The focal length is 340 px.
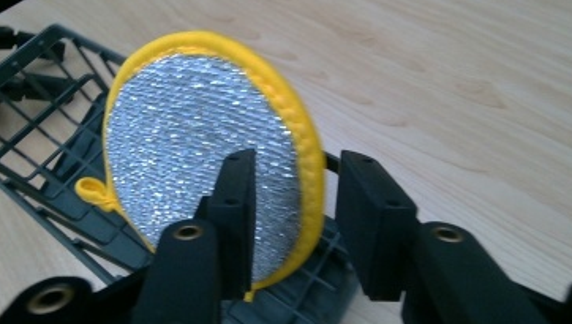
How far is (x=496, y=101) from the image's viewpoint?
276 millimetres

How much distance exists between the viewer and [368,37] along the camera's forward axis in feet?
1.072

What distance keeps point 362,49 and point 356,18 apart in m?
0.046

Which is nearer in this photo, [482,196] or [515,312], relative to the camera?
[515,312]

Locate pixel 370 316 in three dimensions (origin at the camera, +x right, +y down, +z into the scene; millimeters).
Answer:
(50, 91, 203)

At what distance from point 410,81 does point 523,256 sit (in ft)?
0.507

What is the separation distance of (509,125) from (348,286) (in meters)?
0.183

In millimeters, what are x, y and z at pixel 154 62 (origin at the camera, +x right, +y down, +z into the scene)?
(-54, -41, 139)

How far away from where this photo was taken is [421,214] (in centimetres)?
23.3

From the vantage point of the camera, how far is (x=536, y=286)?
205mm

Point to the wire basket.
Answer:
[37,97]

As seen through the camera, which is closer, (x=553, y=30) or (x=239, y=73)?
(x=239, y=73)

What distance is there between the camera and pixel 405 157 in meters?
0.257

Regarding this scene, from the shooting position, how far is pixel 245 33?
34.5 centimetres

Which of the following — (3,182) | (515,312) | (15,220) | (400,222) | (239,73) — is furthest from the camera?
(15,220)

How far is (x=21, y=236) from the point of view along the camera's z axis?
0.249 meters

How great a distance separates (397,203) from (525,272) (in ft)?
0.613

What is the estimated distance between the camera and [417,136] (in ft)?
0.871
